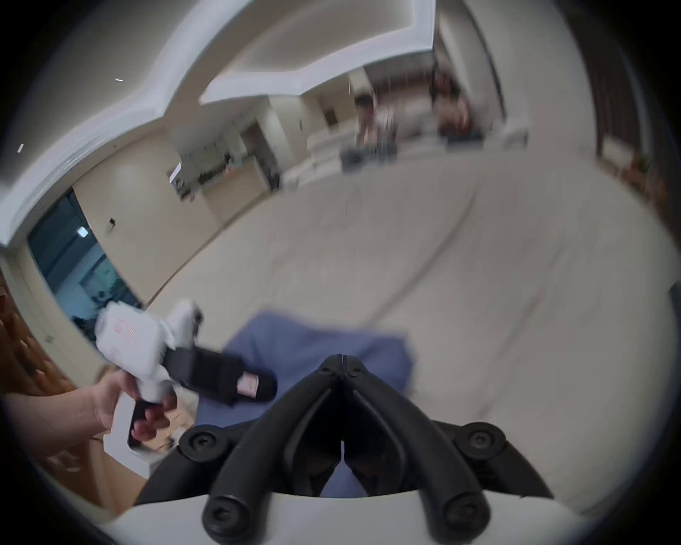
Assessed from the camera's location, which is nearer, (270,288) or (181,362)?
(181,362)

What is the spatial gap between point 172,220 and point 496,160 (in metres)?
3.746

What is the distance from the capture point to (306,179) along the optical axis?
2.180 m

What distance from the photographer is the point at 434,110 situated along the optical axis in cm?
151.0

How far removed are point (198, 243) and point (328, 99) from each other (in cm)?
670.2

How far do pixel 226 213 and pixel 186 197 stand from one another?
38.10 inches

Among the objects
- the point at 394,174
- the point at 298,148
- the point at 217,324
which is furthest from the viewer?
the point at 298,148

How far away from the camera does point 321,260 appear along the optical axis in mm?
379

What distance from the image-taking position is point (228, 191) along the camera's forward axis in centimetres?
349.1

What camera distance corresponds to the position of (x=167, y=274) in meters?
2.367

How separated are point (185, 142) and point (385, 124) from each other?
15.581 feet

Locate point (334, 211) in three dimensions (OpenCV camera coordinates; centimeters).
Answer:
(-1.7, -17.1, 54.6)

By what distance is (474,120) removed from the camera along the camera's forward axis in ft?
3.728

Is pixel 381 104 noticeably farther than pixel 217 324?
Yes

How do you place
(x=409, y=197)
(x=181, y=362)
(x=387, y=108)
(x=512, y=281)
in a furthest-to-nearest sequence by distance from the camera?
(x=387, y=108) → (x=409, y=197) → (x=512, y=281) → (x=181, y=362)

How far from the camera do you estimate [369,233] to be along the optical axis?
0.386 m

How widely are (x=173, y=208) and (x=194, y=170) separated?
349.6 cm

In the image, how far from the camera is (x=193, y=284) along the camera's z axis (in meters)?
0.613

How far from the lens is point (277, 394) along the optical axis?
0.600ft

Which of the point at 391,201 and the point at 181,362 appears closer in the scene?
the point at 181,362

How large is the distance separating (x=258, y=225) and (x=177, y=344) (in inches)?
26.85

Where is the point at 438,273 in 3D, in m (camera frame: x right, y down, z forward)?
(0.132, 0.000, 0.249)

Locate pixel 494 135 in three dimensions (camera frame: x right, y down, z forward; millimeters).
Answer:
(1397, -1247, 1180)
